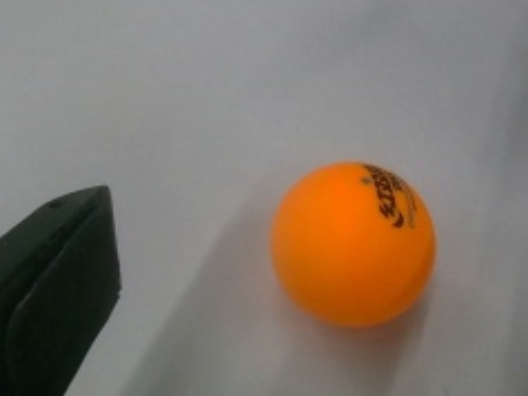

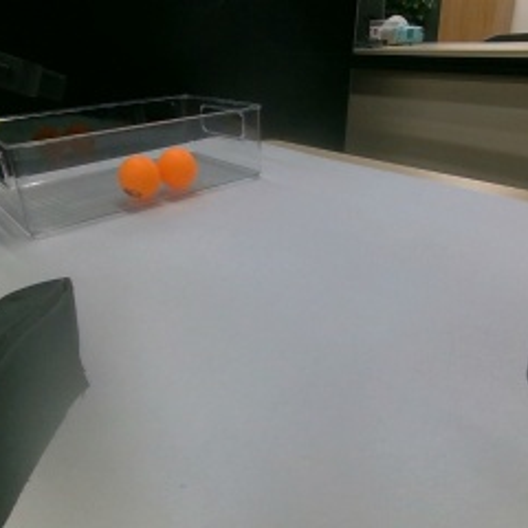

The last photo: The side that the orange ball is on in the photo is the left.
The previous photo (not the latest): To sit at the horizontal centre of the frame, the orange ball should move left.
